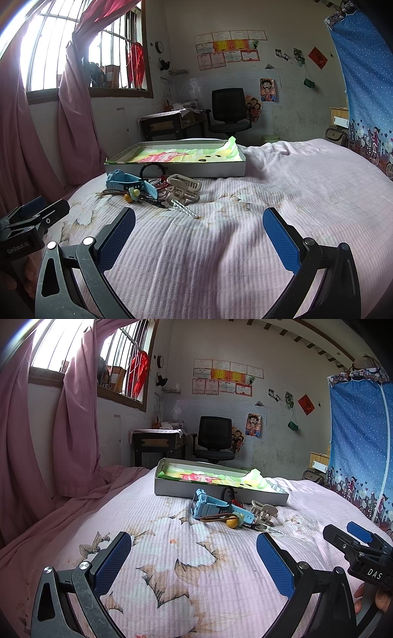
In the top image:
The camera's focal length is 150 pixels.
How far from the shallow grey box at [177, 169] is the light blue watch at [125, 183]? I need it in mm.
Approx. 115 millimeters.

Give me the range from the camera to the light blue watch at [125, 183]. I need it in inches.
Approx. 9.7 inches.

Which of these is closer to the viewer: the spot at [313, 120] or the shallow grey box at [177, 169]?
The shallow grey box at [177, 169].

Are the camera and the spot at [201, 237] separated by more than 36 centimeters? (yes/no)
No.

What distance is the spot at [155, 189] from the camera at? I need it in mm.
Approx. 243 millimeters.

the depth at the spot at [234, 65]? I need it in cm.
Approx. 186.3 centimeters.

